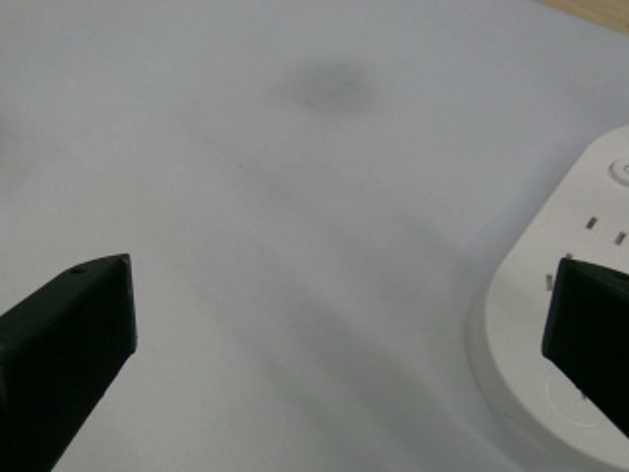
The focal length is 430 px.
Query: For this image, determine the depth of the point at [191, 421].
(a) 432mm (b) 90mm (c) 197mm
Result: (c)
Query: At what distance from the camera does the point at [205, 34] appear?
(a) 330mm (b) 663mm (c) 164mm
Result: (a)
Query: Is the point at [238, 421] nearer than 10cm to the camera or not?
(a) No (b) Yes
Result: (a)
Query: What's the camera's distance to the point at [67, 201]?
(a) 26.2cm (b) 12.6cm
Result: (a)
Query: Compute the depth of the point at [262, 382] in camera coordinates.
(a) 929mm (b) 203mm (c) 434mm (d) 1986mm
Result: (b)
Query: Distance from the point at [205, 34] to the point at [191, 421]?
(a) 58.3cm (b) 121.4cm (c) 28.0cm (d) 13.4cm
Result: (c)
